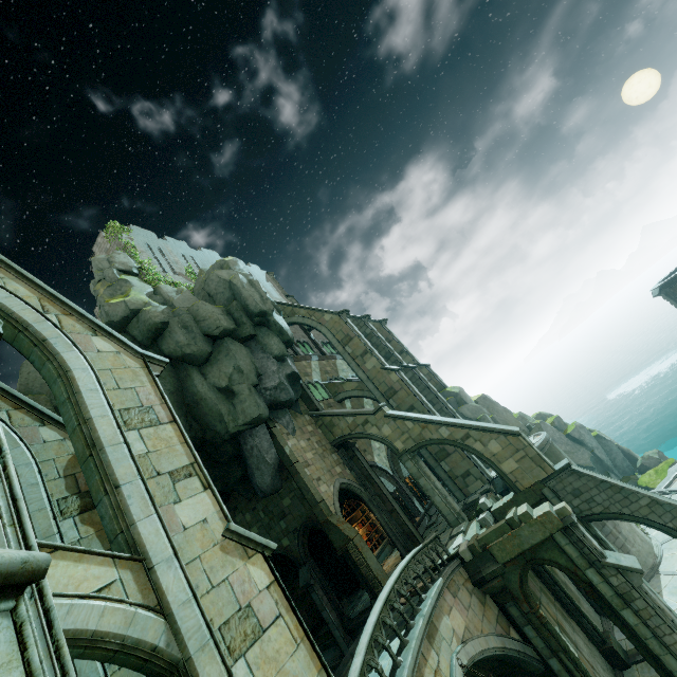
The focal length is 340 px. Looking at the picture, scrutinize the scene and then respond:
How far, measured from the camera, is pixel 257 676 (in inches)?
255

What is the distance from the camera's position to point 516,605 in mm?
13383

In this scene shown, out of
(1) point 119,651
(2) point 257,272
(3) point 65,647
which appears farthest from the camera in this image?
(2) point 257,272

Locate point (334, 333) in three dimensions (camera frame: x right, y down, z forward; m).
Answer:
(-0.30, -0.38, 27.28)

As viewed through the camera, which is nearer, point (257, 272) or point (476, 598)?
point (476, 598)

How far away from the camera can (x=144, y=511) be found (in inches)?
281

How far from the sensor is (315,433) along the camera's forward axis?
72.5 feet

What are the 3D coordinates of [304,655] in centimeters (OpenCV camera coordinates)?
(-74, 681, 728)

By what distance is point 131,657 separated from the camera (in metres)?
5.65

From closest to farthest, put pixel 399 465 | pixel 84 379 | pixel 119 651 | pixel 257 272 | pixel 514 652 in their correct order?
pixel 119 651, pixel 84 379, pixel 514 652, pixel 399 465, pixel 257 272

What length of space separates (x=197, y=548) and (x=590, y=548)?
537 inches

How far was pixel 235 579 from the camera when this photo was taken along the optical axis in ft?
24.5

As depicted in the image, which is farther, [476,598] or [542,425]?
[542,425]

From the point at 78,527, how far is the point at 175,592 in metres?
5.51

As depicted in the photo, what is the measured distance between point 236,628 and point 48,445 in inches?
336

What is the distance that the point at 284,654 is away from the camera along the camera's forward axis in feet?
23.1

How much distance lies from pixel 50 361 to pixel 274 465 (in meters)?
12.9

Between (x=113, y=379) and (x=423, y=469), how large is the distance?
643 inches

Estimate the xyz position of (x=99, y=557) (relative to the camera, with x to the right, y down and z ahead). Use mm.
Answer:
(-4371, 4022, 6203)

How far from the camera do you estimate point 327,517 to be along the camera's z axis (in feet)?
57.5

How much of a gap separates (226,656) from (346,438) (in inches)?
614

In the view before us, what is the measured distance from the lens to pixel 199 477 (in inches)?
340

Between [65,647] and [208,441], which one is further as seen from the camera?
[208,441]
